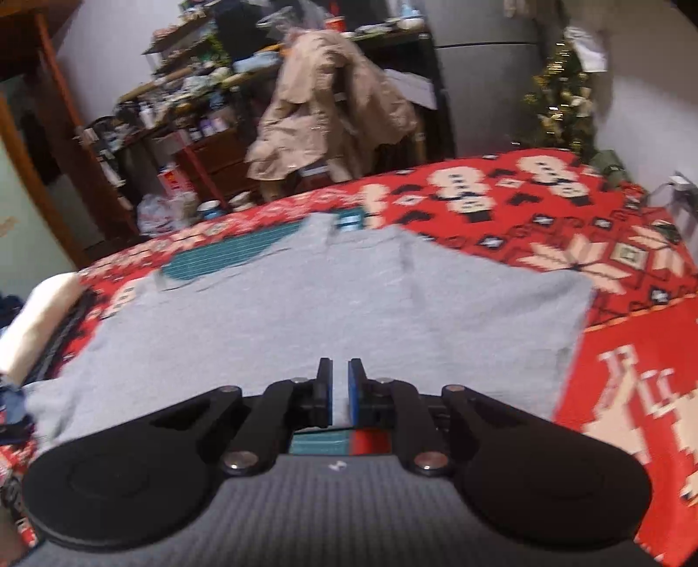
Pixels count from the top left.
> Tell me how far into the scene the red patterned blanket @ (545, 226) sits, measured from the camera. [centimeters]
Roughly 26.4cm from the viewpoint.
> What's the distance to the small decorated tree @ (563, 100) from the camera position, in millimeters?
Approximately 860mm.
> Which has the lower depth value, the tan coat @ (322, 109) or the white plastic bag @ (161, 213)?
It's the tan coat.
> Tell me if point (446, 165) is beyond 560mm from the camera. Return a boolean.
False
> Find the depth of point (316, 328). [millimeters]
Close to 248mm.
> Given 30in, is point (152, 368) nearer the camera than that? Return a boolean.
True
